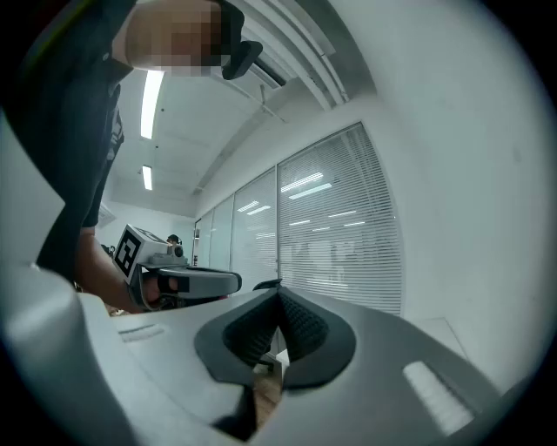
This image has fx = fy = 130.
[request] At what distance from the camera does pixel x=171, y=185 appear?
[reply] 413.6 centimeters
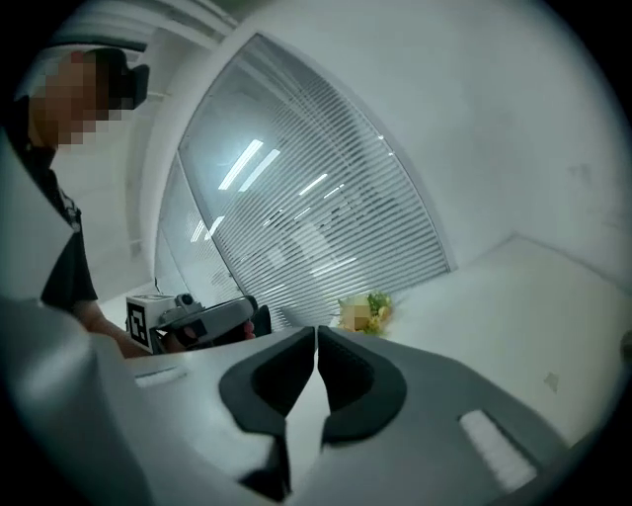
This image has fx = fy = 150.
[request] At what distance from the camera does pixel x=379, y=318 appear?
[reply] 44.9 centimeters
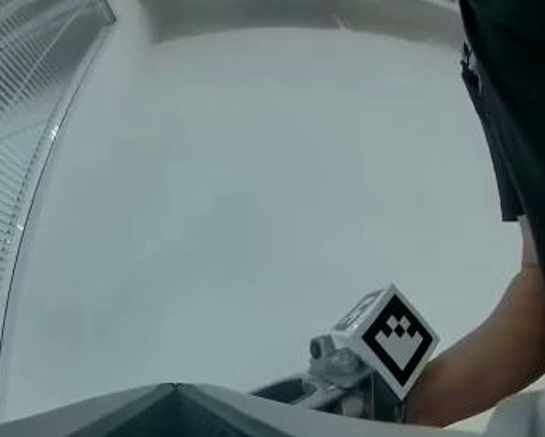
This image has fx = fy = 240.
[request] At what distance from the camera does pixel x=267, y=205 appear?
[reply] 77.2 centimeters
